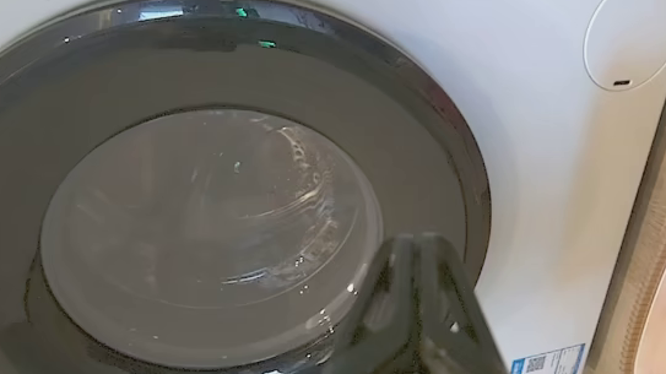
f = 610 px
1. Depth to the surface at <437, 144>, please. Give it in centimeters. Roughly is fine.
It's roughly 51 cm from the lens.
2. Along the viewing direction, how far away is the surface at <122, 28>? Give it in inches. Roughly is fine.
The camera is 16 in from the surface at <122, 28>.
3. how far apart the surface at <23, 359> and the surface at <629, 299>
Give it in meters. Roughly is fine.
About 0.65 m apart.
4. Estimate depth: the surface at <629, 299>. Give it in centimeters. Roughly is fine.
The depth is 72 cm.
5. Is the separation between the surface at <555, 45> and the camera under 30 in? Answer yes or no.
Yes.
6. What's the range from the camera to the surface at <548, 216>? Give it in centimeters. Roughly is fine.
Roughly 63 cm from the viewpoint.
